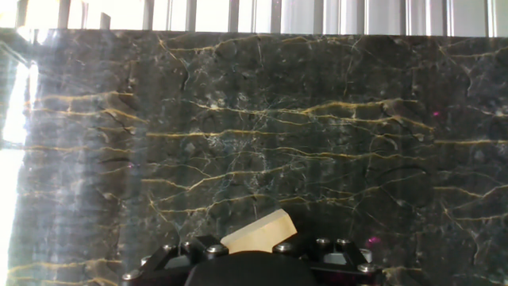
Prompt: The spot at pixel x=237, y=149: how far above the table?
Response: Its height is 0.000 metres.

